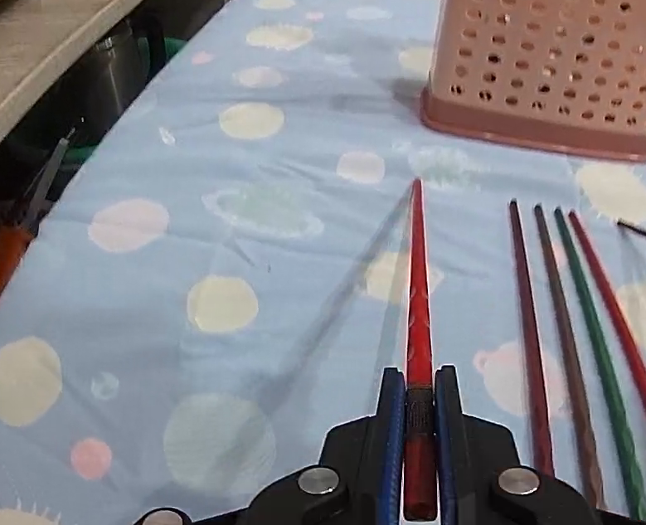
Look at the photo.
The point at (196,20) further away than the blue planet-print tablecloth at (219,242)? Yes
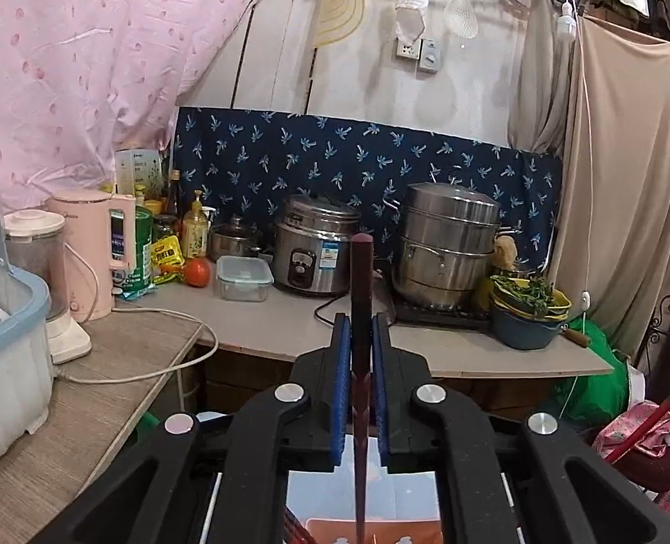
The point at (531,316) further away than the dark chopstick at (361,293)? Yes
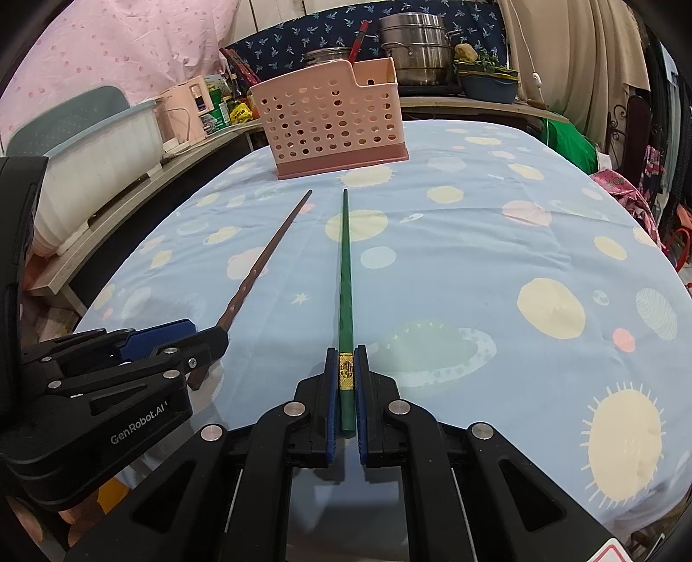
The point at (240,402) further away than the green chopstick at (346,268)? No
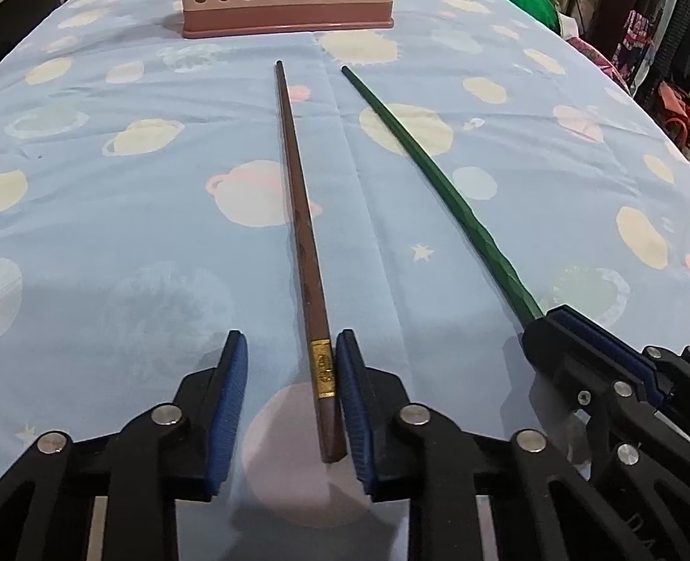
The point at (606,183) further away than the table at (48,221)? Yes
